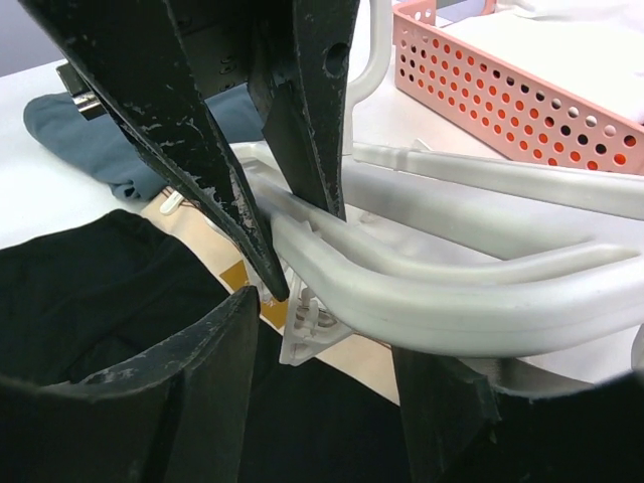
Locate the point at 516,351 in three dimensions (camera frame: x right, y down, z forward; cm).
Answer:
(3.5, 2.0, 7.8)

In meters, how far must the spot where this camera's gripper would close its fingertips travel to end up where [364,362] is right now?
0.127

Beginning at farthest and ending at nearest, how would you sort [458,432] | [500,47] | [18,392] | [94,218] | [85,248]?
[500,47]
[94,218]
[85,248]
[458,432]
[18,392]

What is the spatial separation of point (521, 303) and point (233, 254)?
262 millimetres

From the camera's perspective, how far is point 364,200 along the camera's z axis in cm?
18.5

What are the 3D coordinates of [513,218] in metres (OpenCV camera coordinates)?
(0.053, -0.006, 0.120)

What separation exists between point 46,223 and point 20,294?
0.247 ft

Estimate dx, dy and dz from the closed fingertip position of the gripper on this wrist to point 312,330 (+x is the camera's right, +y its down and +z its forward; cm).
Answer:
(-0.3, 1.7, 1.9)

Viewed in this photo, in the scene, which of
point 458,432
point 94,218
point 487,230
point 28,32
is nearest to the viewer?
point 458,432

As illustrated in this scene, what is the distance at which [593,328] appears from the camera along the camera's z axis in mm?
78

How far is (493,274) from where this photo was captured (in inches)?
3.45

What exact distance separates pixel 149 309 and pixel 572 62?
396mm

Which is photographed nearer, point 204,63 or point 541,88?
point 204,63

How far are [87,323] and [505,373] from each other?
0.281 m

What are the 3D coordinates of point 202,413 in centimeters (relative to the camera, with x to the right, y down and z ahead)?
(-2.2, 3.2, 8.1)

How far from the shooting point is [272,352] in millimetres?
265

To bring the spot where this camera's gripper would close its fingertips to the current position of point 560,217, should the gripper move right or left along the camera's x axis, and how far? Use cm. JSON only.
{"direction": "right", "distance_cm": 6.2}

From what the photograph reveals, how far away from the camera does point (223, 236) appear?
33.0 centimetres

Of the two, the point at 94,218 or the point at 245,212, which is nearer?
the point at 245,212

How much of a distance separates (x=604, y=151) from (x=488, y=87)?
0.109 meters

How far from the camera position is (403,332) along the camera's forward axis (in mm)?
87

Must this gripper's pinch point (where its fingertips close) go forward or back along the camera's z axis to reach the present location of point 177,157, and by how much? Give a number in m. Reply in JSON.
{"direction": "back", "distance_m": 0.041}

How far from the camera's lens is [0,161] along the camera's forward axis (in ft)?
1.371

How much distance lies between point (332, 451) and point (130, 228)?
8.94 inches

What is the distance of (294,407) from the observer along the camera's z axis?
24.2 centimetres

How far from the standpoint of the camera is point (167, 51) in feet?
0.284

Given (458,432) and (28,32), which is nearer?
(458,432)
